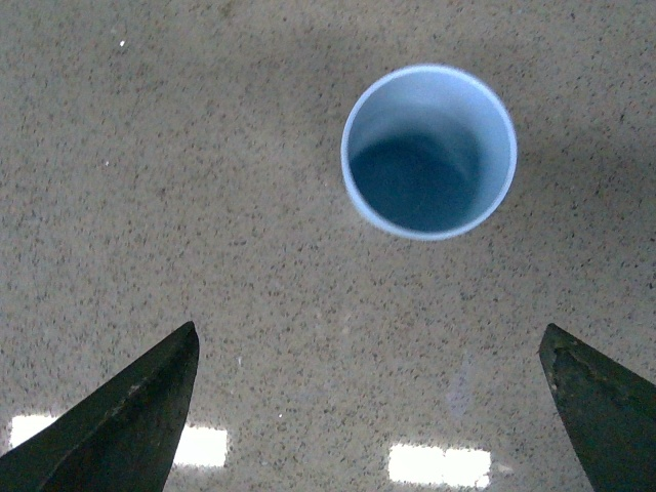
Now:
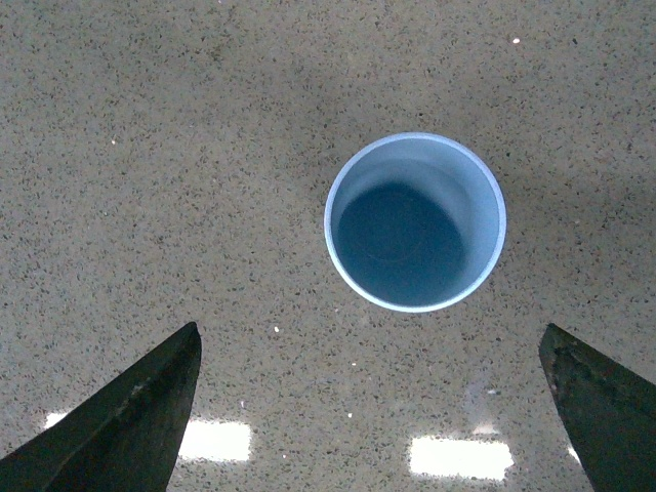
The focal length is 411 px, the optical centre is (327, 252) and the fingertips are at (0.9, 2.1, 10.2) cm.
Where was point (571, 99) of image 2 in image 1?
[568, 70]
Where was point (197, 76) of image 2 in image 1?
[207, 30]
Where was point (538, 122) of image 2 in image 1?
[537, 90]
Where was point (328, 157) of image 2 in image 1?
[334, 115]
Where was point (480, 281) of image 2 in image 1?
[481, 218]
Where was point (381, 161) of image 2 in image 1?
[390, 104]
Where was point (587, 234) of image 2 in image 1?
[582, 199]
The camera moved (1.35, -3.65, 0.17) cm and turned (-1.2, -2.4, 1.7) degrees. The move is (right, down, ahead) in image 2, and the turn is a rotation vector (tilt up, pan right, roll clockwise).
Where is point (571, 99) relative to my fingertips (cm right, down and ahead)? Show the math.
Match in image 1: (568, 70)
Lens distortion: small
With the camera's turn undone = (568, 70) rotated by (1.2, 2.4, -1.7) degrees = (588, 47)
Disparity in y = 47 - 99 = -52 px
Pixels from centre = 47 - 252 = -205 px
Depth = (focal length · move down - pixels from centre · move ahead) / disparity = (411 · (-3.65) - (-205) · 0.17) / (-52) = (-1500.15 - (-34.85)) / (-52) = -1465.3 / (-52) = 28.2 cm
Right of the camera ≈ 16.9 cm
Down from the camera ≈ -10.6 cm
Offset = (right, down, depth) - fingertips = (16.9, -10.6, 28.2) - (0.9, 2.1, 10.2) = (16.0, -12.7, 18.0) cm
Between the fingers? no
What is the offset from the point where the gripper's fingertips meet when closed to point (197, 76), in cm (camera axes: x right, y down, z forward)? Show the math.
Match in image 1: (207, 30)
Lens distortion: small
With the camera's turn undone = (207, 30) rotated by (1.2, 2.4, -1.7) degrees = (218, 25)
Disparity in y = 25 - 76 = -51 px
Pixels from centre = 25 - 252 = -227 px
Depth = (focal length · move down - pixels from centre · move ahead) / disparity = (411 · (-3.65) - (-227) · 0.17) / (-51) = (-1500.15 - (-38.59)) / (-51) = -1461.56 / (-51) = 28.7 cm
Right of the camera ≈ -9.2 cm
Down from the camera ≈ -12.4 cm
Offset = (right, down, depth) - fingertips = (-9.2, -12.4, 28.7) - (0.9, 2.1, 10.2) = (-10.1, -14.5, 18.5) cm
Between the fingers? no
